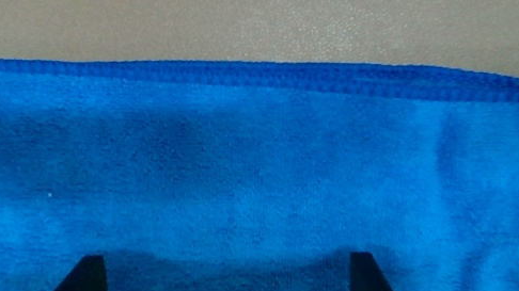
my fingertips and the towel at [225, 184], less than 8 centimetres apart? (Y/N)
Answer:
Y
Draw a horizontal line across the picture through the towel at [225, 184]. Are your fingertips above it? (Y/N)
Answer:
N
